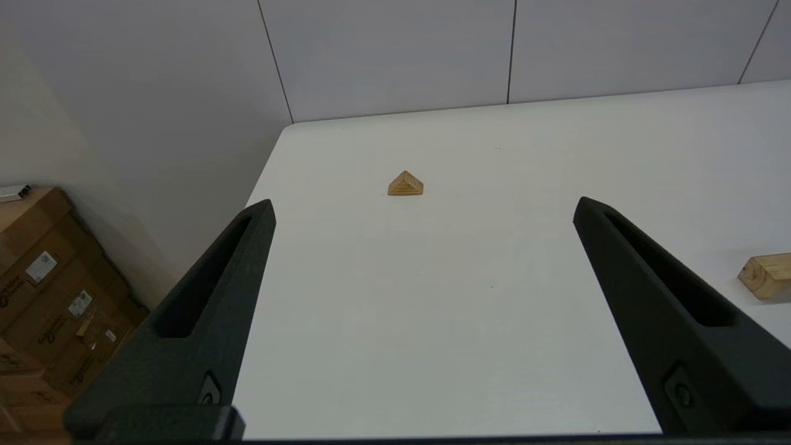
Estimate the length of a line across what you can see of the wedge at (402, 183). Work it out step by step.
True size ≈ 4.3 cm
Endpoints: (390, 183), (422, 183)
Apparent size = 422 - 390 = 32 px
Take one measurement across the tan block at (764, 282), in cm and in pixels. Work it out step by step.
True size ≈ 4.2 cm
Endpoints: (764, 255), (764, 301)
Apparent size = 301 - 255 = 46 px
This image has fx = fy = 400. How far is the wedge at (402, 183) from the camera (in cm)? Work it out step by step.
Depth = focal length · true size / apparent size = 400 · 4.3 / 32 = 53.8 cm
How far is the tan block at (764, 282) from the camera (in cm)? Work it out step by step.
Depth = focal length · true size / apparent size = 400 · 4.2 / 46 = 36.5 cm
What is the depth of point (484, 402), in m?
0.321
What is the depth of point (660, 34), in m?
0.645
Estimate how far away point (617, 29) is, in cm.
63.9
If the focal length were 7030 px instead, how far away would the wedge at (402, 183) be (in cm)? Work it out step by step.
Depth = focal length · true size / apparent size = 7030 · 4.3 / 32 = 944.7 cm
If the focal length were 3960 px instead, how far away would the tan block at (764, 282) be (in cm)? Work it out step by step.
Depth = focal length · true size / apparent size = 3960 · 4.2 / 46 = 361.6 cm
